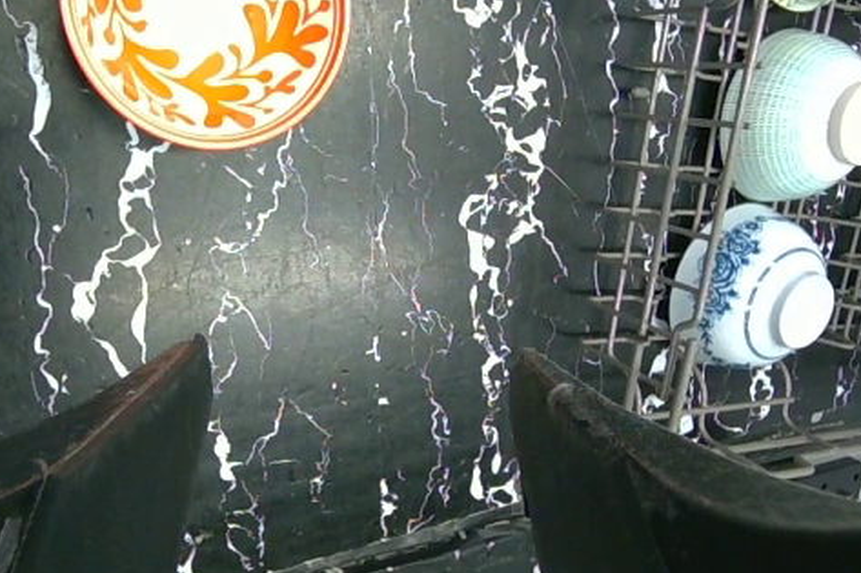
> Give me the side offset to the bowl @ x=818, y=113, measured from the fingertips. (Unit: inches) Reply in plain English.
Laterally, the bowl @ x=818, y=113 lies away from the gripper tips by 10.6 inches right.
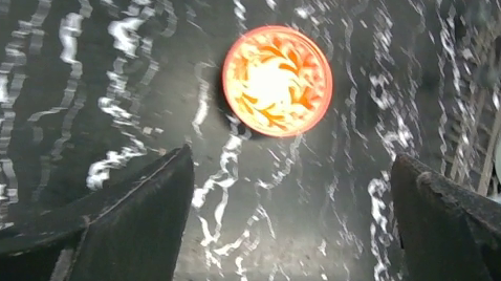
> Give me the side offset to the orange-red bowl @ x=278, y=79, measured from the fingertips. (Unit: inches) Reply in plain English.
Laterally, the orange-red bowl @ x=278, y=79 lies away from the gripper tips by 0.8 inches left.
